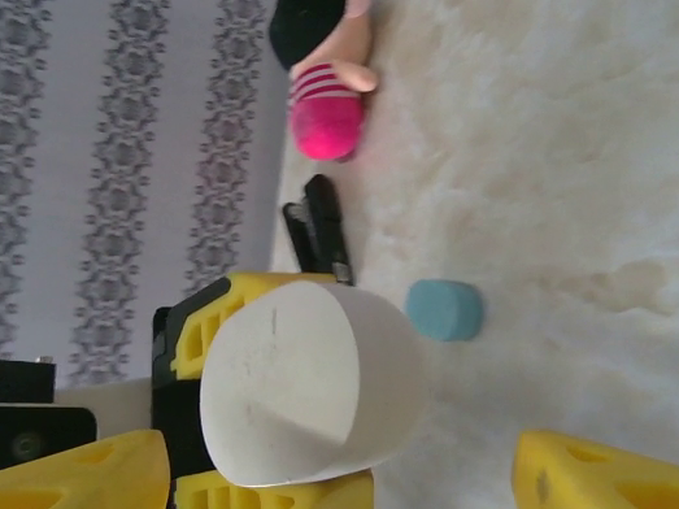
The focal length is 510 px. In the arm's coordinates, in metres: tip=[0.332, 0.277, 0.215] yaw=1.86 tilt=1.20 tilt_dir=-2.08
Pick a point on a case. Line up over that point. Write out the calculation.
Case: pixel (312, 381)
Where the gripper would land: (346, 455)
Gap right in the image ≈ -0.004 m
Gap up in the image ≈ 0.013 m
Image right, in the arm's axes = (cos(yaw), sin(yaw)) = (cos(1.86), sin(1.86)) = (-0.285, 0.958)
Image up, in the arm's axes = (-sin(yaw), cos(yaw)) = (-0.958, -0.285)
Move = gap right × image right + gap up × image up = -0.004 × (-0.285, 0.958) + 0.013 × (-0.958, -0.285) = (-0.011, -0.008) m
New position = tip + move = (0.332, 0.277) + (-0.011, -0.008) = (0.321, 0.269) m
Distance to move = √((-0.011)² + (-0.008)²) = 0.014 m
Lined up before the move (within 0.02 m)? 0.014 < 0.02, so yes
